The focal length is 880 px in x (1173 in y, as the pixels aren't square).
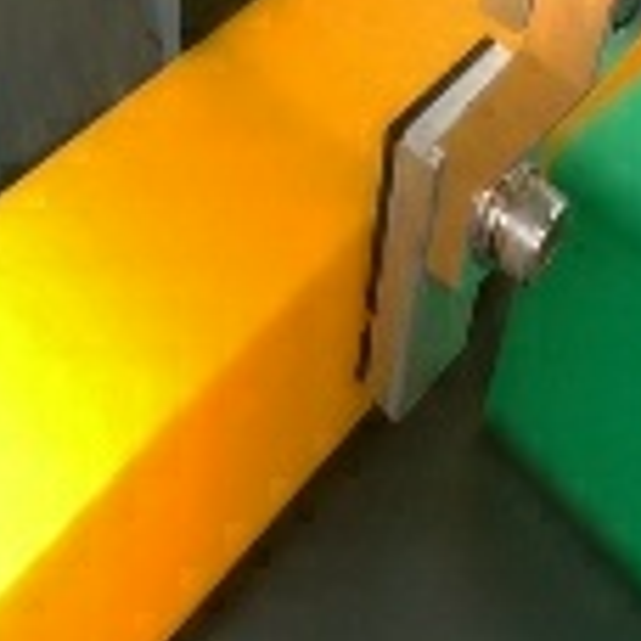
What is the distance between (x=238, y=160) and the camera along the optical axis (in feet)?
0.44

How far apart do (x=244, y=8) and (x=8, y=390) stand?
0.07 meters

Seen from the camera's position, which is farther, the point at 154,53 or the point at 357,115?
the point at 154,53

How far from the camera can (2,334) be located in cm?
11.2

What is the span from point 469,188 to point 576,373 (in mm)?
37

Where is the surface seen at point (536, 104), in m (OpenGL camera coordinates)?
(0.029, 0.021, -0.122)

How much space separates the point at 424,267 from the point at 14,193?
0.195ft

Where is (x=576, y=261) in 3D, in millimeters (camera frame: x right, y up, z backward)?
(38, 6, -135)

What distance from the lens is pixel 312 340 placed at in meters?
0.13

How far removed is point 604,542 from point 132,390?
0.09m

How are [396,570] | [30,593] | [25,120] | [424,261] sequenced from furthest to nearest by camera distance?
[25,120] → [396,570] → [424,261] → [30,593]

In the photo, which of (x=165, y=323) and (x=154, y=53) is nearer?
(x=165, y=323)

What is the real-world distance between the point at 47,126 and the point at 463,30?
8.9 cm

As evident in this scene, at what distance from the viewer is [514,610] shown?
0.477 feet

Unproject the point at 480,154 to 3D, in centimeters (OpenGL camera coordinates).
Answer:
(2.1, 1.6, -12.0)

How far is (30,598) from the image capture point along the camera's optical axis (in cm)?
10.0

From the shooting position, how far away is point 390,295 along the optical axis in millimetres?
132

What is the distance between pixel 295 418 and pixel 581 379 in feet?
0.15

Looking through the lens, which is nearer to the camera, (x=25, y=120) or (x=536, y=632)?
(x=536, y=632)

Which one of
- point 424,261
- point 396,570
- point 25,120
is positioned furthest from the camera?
point 25,120

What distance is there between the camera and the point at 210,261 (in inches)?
4.82

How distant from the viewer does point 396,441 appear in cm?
16.2

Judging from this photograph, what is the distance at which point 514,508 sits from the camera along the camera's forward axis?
0.16 metres
